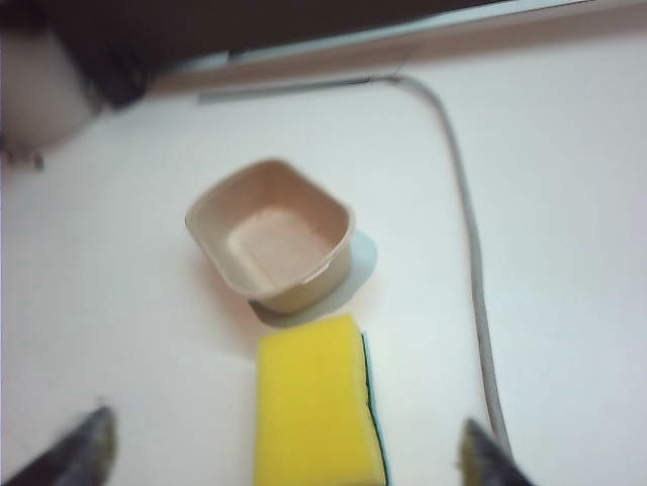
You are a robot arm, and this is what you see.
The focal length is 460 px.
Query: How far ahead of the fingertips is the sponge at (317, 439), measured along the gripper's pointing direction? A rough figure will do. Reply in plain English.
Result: The along-axis distance from the fingertips to the sponge at (317, 439) works out to 10 centimeters.
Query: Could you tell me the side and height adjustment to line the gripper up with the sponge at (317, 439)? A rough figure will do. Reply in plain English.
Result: Centering the claw on the sponge at (317, 439) means moving it 0 centimeters to the right and 14 centimeters down.
